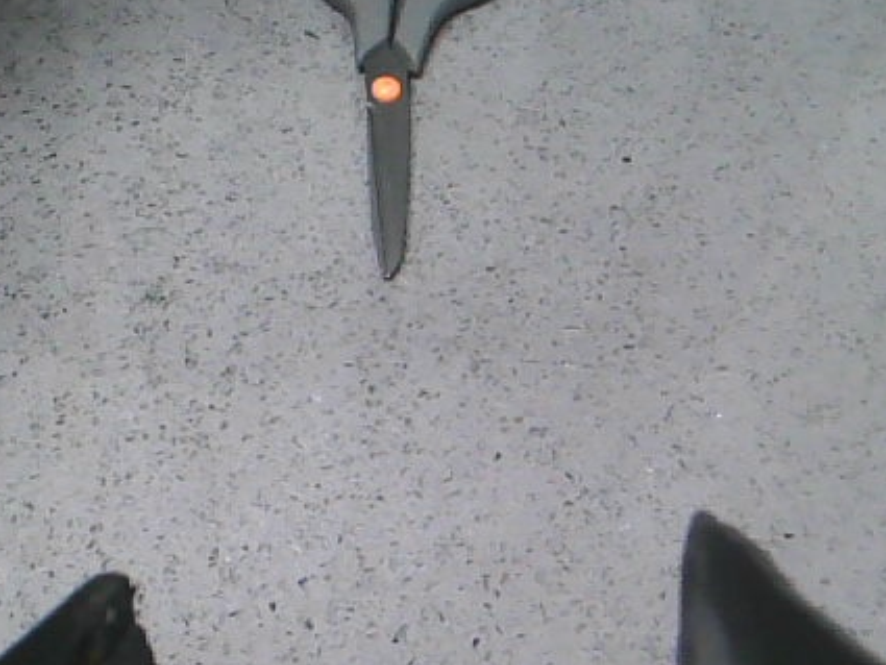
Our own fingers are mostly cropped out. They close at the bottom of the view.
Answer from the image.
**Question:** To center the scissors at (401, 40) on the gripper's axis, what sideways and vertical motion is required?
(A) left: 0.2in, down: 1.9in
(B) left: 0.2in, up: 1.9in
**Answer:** B

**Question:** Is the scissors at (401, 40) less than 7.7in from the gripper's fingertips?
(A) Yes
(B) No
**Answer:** B

